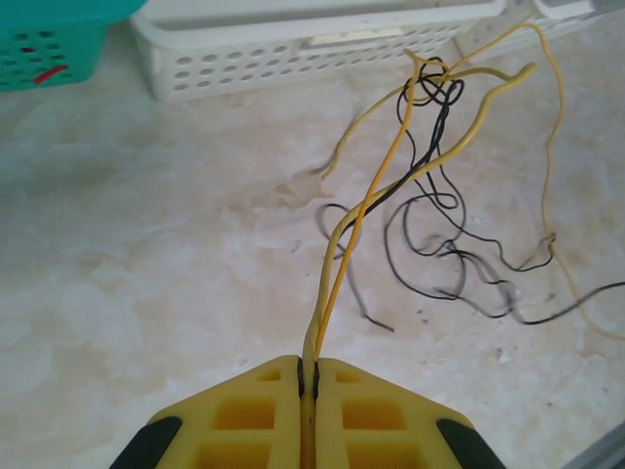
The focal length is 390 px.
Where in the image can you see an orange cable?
(347, 256)

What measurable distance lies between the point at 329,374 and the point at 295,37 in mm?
187

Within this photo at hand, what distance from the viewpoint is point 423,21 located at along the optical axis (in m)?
0.243

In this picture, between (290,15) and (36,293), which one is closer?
(36,293)

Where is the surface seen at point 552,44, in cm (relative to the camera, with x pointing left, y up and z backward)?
(-26.9, 21.1, -41.5)

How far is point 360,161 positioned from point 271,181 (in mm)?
76

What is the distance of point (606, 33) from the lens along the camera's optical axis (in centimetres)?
45.4

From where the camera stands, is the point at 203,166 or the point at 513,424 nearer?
the point at 203,166

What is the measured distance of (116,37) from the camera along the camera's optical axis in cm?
25.6

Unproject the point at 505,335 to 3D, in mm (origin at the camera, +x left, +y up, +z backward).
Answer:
(-167, -82, -319)

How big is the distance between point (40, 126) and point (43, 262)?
83 mm

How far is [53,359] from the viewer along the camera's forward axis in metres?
0.211

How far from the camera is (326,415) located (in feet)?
0.214

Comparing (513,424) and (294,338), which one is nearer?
(294,338)

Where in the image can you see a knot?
(435, 88)

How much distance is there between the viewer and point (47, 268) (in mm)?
218

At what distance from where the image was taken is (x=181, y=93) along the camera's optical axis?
0.812 feet

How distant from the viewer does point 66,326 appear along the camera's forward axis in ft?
0.708

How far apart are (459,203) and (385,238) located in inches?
3.27
